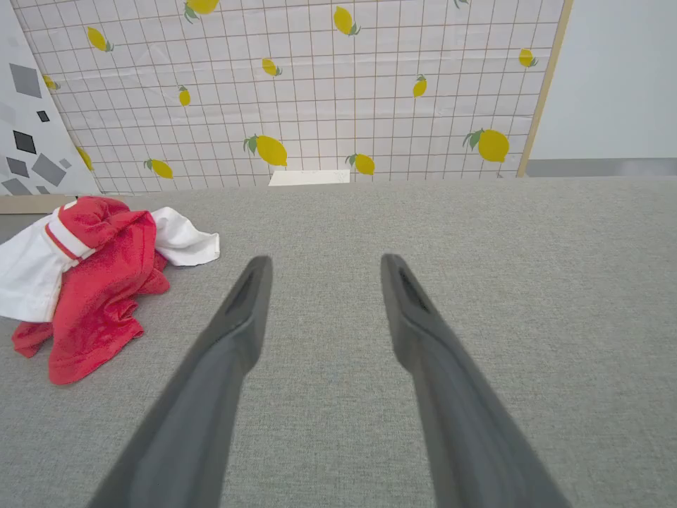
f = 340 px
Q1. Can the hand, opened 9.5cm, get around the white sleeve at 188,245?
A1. Yes.

